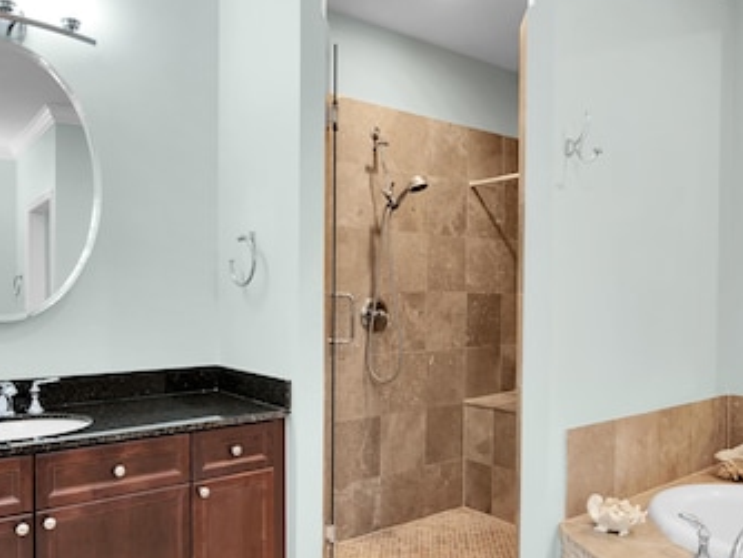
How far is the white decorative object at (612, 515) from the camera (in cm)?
216.6
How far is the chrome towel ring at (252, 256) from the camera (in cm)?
252.0
